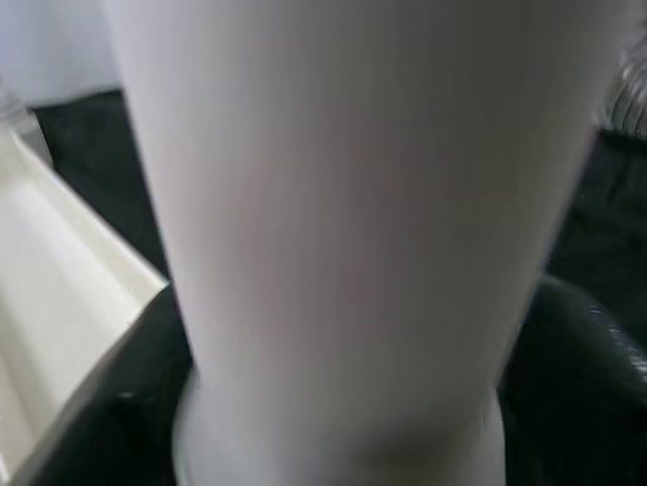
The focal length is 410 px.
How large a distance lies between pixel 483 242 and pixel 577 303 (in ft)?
0.099

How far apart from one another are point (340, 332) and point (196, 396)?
0.092ft

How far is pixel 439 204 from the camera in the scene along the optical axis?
4.3cm

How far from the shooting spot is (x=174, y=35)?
1.64 inches

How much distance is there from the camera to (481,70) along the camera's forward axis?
38mm

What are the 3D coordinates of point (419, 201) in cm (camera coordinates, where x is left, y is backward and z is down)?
(-1.0, -4.3, -0.4)

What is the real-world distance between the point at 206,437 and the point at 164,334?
0.66 inches

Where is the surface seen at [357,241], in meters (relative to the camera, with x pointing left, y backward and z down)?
(-0.004, -0.045, 0.000)

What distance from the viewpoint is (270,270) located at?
49 mm

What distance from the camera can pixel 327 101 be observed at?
0.132ft

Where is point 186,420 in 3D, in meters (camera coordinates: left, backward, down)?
(0.021, -0.061, 0.027)

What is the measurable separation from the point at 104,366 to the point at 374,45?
0.182 feet

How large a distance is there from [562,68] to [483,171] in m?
0.012

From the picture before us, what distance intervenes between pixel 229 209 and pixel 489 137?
29mm

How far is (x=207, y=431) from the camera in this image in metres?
0.062

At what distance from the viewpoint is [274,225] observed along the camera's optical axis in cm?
4.6

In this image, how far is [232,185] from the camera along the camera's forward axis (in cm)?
4.6

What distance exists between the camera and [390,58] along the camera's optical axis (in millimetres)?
38
